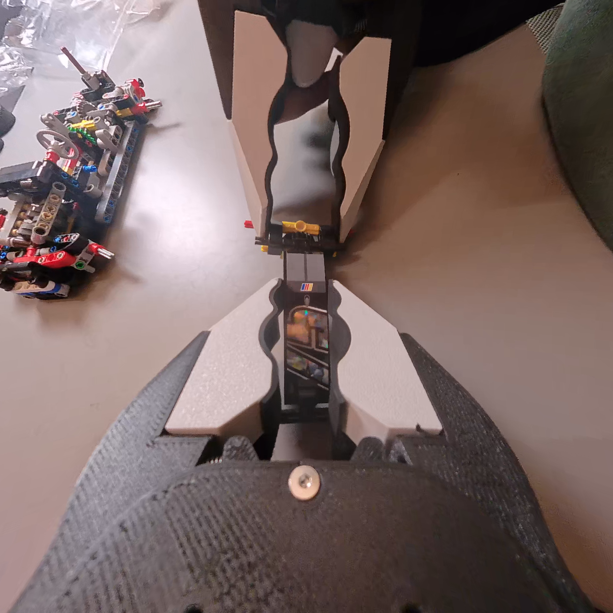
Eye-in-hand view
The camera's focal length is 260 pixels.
sensor-to-point at (287, 105) distance	6.8in
sensor-to-point at (155, 28) distance	13.0in
sensor-to-point at (449, 0) distance	8.0in
